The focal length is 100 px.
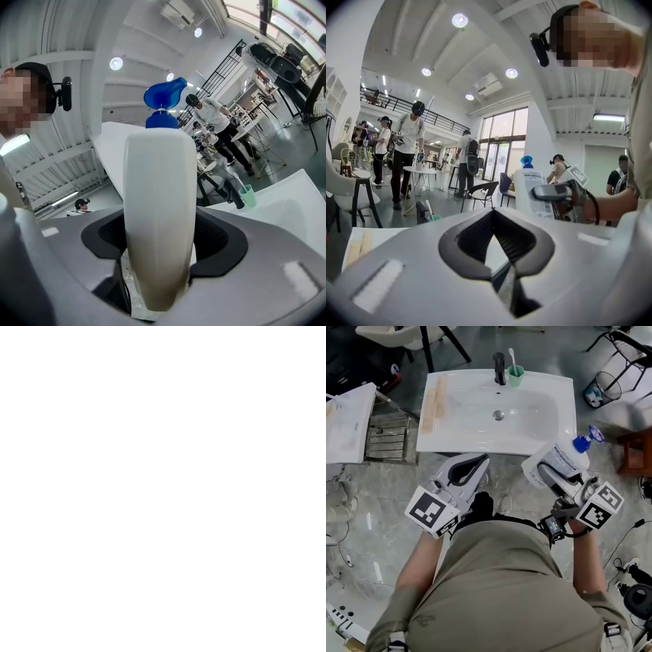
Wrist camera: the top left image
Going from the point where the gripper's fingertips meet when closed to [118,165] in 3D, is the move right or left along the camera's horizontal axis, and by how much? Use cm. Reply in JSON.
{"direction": "left", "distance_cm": 89.6}

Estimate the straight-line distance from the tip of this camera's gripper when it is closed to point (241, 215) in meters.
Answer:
0.481

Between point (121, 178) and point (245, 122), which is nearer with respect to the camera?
point (121, 178)

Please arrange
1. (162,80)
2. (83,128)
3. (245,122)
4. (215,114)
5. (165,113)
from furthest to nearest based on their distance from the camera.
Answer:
1. (162,80)
2. (245,122)
3. (83,128)
4. (215,114)
5. (165,113)

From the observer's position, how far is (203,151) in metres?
3.727

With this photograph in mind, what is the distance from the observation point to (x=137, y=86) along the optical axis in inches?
169.21

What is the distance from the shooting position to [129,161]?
0.061 metres

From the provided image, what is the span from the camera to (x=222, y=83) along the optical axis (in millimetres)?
3436

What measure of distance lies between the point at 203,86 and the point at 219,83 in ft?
2.866

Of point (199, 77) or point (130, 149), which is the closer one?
point (130, 149)

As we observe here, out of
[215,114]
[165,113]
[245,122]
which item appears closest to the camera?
[165,113]

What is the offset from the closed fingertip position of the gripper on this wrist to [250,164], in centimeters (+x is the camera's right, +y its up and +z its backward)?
(151.5, 1.3, -122.3)

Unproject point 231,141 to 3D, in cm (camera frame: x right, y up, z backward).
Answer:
(95.7, 30.3, -115.5)

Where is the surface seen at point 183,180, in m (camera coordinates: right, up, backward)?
(0.013, -0.011, -0.061)

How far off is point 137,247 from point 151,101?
13.1 cm

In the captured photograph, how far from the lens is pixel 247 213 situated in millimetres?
321

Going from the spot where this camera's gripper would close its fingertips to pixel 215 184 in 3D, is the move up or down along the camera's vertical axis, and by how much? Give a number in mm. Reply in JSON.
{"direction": "down", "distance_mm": 168}

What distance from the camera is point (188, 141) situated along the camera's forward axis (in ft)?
0.209

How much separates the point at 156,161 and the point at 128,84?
19.039 feet

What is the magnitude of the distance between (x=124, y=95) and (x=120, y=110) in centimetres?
92.4

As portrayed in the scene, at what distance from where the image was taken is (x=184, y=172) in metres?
0.061

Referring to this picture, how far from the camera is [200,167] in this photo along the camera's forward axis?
6.592ft

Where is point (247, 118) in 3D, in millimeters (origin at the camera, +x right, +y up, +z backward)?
(4341, 2288, -3692)

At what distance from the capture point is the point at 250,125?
0.939 metres

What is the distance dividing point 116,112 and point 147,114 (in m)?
2.359

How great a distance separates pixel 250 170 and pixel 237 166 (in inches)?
22.00
